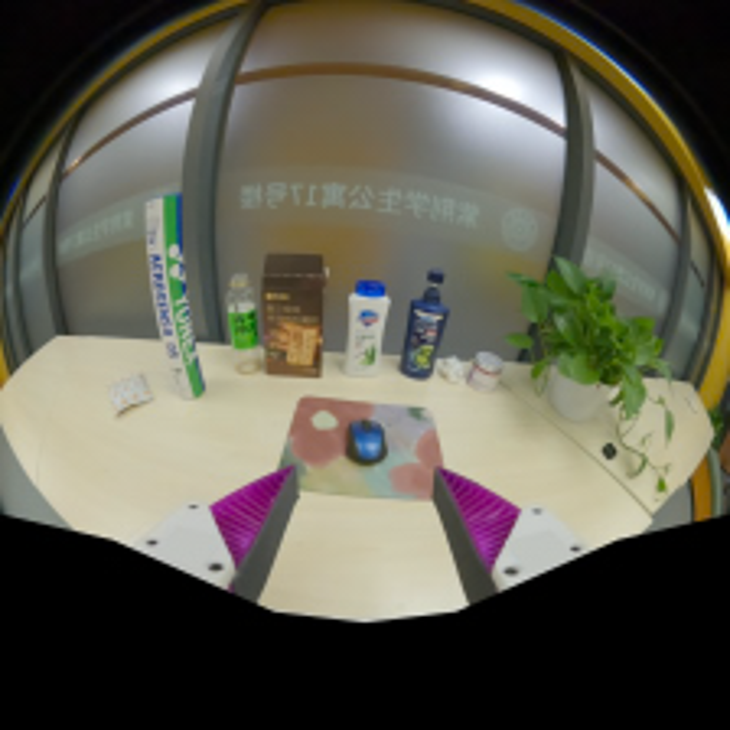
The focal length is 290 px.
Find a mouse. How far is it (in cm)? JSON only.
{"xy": [366, 438], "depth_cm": 42.3}
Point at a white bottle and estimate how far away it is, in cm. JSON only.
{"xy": [369, 304], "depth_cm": 52.8}
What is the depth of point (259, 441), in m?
0.437
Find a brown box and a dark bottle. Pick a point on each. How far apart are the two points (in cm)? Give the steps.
Brown box: pixel (291, 291), depth ~ 49.0 cm
Dark bottle: pixel (428, 314), depth ~ 54.5 cm
Offset across the image ~ 25.8 cm
Depth offset = 54.5 - 49.0 = 5.5 cm
Distance = sqrt(offset across the image**2 + depth offset**2) = sqrt(25.8**2 + 5.5**2) = 26.4 cm
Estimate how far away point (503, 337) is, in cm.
80.8
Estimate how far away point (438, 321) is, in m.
0.551
